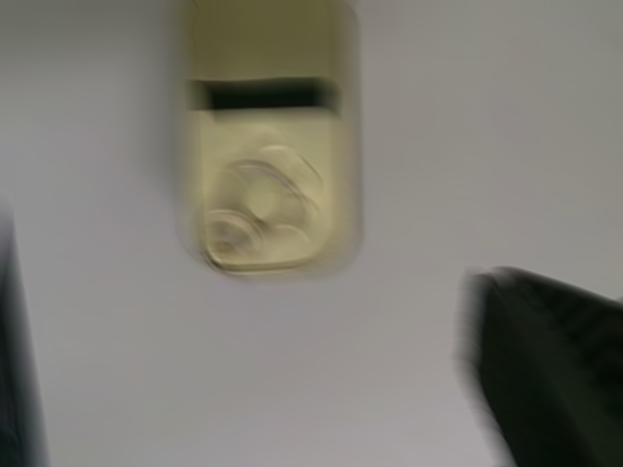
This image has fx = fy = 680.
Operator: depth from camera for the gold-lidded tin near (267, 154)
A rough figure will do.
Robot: 228 millimetres or so.
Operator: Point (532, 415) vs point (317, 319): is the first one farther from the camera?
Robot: No.
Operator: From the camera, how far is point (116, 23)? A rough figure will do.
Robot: Looks like 258 millimetres.
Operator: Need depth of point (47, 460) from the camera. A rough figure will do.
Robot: It's 265 millimetres away.
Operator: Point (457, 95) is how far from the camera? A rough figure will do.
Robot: Somewhere near 288 millimetres.
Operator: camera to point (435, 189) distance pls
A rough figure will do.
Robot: That's 289 millimetres.
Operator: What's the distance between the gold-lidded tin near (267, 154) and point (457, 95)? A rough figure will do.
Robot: Roughly 101 millimetres in a straight line.
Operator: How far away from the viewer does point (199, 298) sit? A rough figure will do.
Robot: 272 millimetres, roughly.
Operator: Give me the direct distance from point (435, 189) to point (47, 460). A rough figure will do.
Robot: Around 193 millimetres.
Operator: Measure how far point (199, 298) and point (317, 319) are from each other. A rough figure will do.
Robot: roughly 49 millimetres
